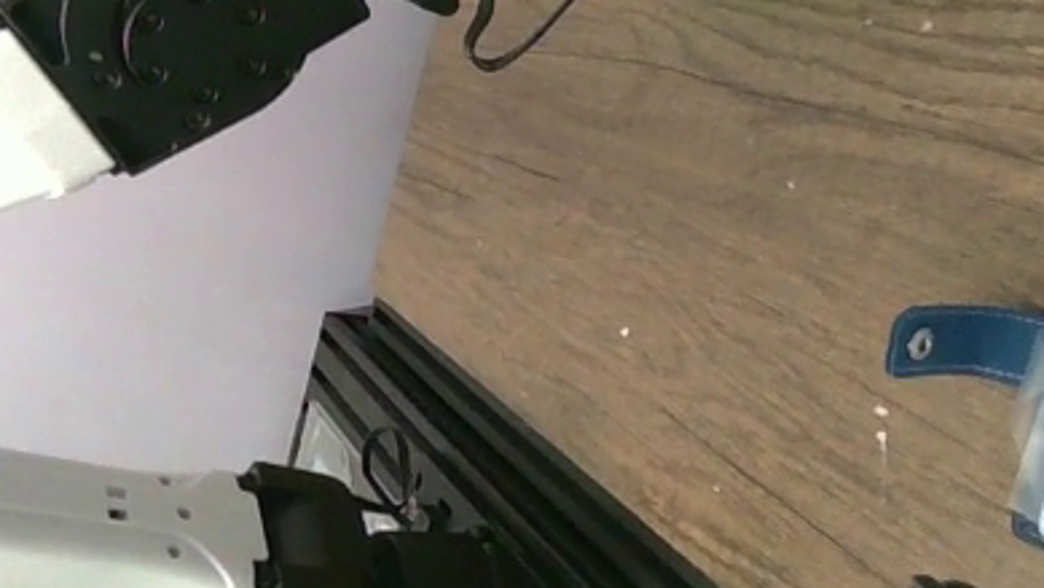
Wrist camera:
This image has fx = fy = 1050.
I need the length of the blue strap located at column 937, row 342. 41 mm
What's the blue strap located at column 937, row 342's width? 20 mm
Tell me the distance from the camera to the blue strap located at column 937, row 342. 306 mm
